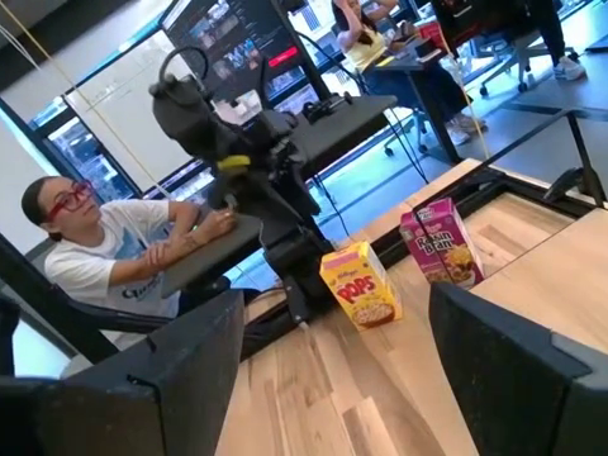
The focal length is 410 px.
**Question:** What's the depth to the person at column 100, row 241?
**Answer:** about 132.2 cm

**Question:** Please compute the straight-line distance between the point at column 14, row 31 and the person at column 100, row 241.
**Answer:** about 255.9 cm

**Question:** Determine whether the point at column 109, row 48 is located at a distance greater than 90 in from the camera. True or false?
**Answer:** true

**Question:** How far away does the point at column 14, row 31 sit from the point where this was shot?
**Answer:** about 287.8 cm

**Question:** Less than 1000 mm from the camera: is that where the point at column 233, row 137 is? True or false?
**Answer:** true

